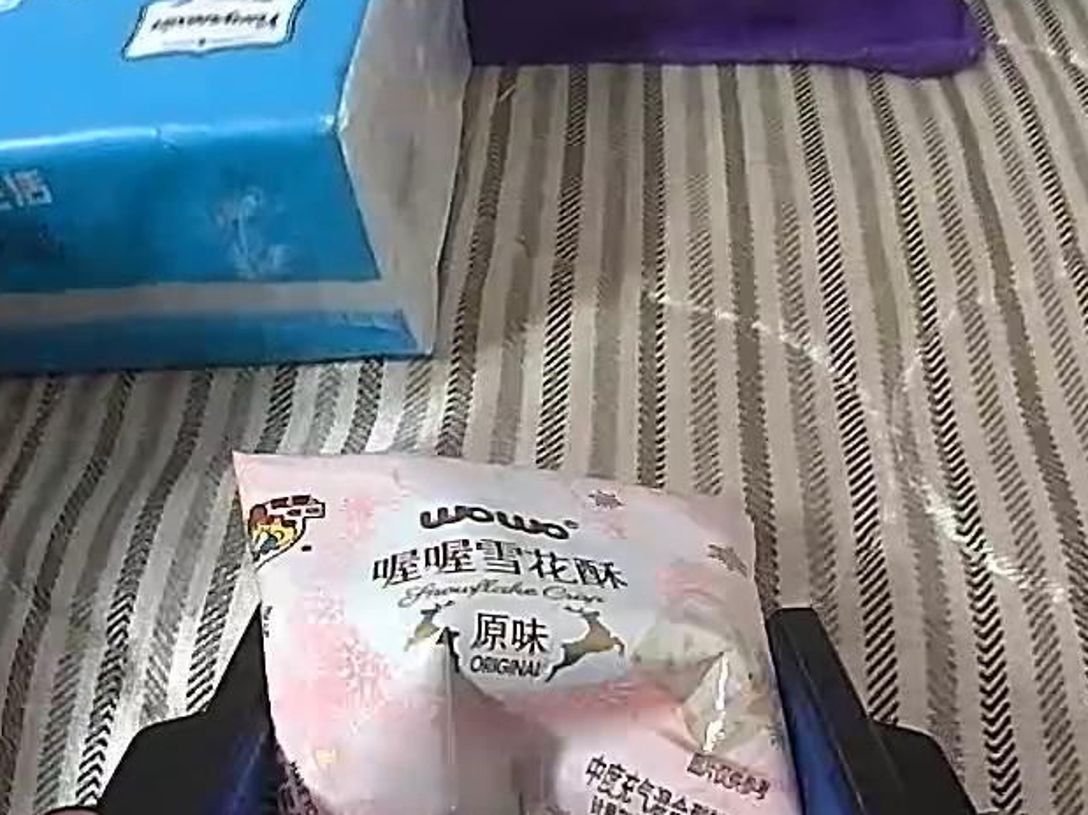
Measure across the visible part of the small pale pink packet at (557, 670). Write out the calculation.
Real size ≈ 4.8 cm
Opposite edges: (267, 672), (771, 670)
Size in the image = √((771 - 267)² + (672 - 670)²) = 504 px
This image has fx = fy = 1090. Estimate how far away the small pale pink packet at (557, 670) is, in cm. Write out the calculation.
Distance = focal length × real size / size in the image = 1090 × 4.8 / 504 = 10.4 cm
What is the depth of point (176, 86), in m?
0.146
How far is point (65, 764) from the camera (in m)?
0.142
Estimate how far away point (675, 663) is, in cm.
9.7
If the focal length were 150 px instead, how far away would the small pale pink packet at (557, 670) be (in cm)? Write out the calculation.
Distance = focal length × real size / size in the image = 150 × 4.8 / 504 = 1.4 cm
